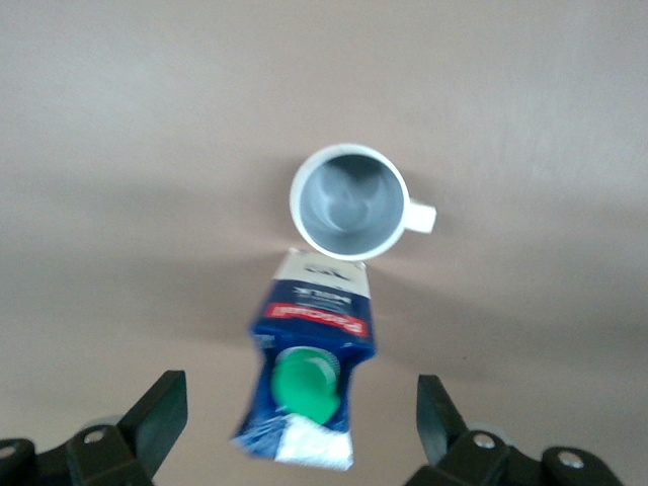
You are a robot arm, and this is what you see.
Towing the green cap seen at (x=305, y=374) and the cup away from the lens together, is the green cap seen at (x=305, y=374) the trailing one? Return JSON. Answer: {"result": "yes"}
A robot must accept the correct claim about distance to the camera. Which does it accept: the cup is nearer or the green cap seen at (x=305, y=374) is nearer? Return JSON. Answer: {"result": "the green cap is nearer"}
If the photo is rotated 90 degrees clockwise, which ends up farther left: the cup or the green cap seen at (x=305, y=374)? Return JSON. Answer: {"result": "the green cap"}
